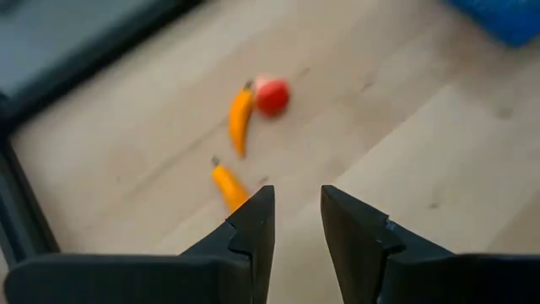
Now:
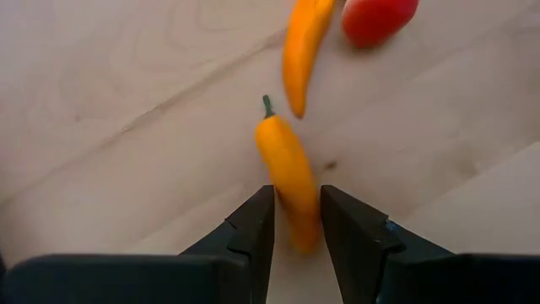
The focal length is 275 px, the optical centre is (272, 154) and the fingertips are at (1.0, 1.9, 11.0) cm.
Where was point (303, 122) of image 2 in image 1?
[244, 161]
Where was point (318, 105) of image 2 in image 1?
[253, 150]
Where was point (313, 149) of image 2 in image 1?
[251, 174]
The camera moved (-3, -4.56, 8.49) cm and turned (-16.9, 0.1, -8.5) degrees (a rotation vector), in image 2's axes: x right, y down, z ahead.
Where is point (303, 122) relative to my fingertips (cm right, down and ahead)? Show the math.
In image 1: (244, 161)
Lens distortion: small
Corrected for the turn = (244, 161) rotated by (16.9, -0.1, 8.5) degrees = (248, 74)
Shift in x = 248 - 303 = -55 px
Pixels from centre = 248 - 272 = -24 px
Depth = (focal length * move right - pixels from centre * move ahead) / shift = (275 * (-3) - (-24) * 8.49) / (-55) = (-825 - (-203.76)) / (-55) = -621.24 / (-55) = 11.3 cm
Right of the camera = (x - centre x) * depth / focal length = (303 - 272) * 11.3 / 275 = 1.3 cm
Down from the camera = (y - centre y) * depth / focal length = (122 - 154) * 11.3 / 275 = -1.3 cm
Offset = (right, down, depth) - fingertips = (1.3, -1.3, 11.3) - (1.0, 1.9, 11.0) = (0.3, -3.2, 0.3) cm
Would closing now pinch that exact spot? no
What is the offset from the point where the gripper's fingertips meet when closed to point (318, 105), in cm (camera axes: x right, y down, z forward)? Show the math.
In image 1: (253, 150)
Lens distortion: small
Corrected for the turn = (253, 150) rotated by (16.9, -0.1, 8.5) degrees = (259, 63)
Shift in x = 259 - 318 = -59 px
Pixels from centre = 259 - 272 = -13 px
Depth = (focal length * move right - pixels from centre * move ahead) / shift = (275 * (-3) - (-13) * 8.49) / (-59) = (-825 - (-110.37)) / (-59) = -714.63 / (-59) = 12.1 cm
Right of the camera = (x - centre x) * depth / focal length = (318 - 272) * 12.1 / 275 = 2.0 cm
Down from the camera = (y - centre y) * depth / focal length = (105 - 154) * 12.1 / 275 = -2.2 cm
Offset = (right, down, depth) - fingertips = (2.0, -2.2, 12.1) - (1.0, 1.9, 11.0) = (1.0, -4.1, 1.1) cm
Would closing now pinch that exact spot? no
